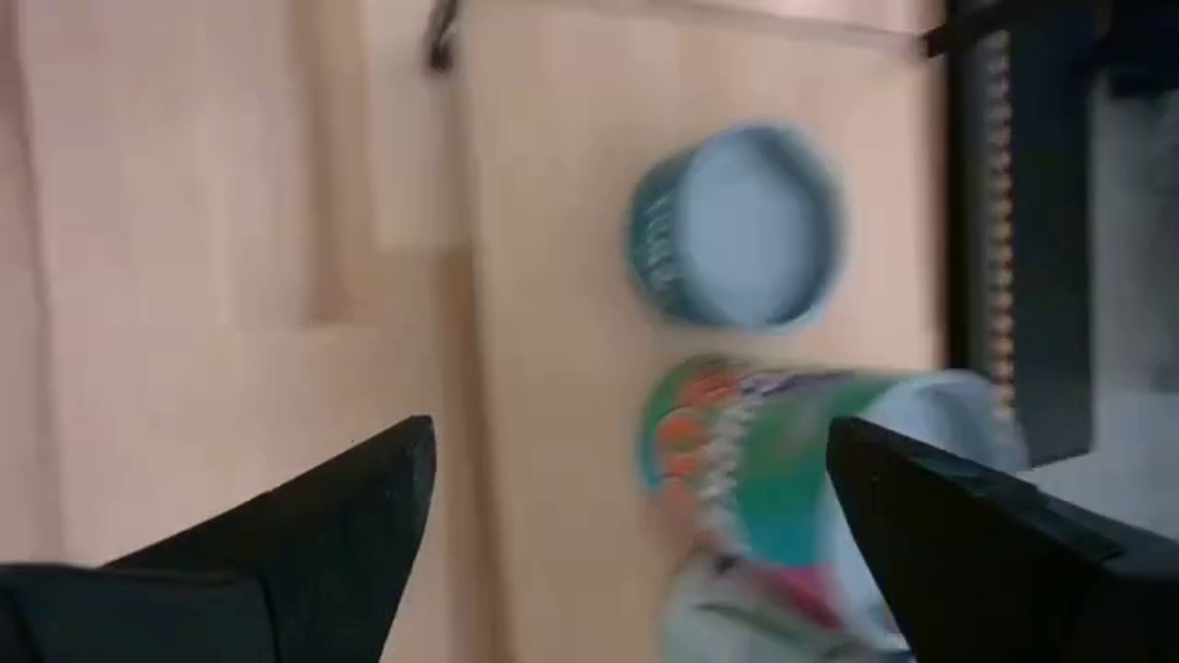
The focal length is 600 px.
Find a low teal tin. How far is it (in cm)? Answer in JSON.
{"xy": [656, 251], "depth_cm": 19.2}
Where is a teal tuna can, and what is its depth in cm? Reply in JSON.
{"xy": [702, 273], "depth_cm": 18.5}
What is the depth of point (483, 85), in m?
0.182
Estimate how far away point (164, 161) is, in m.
0.188
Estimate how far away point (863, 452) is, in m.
0.096
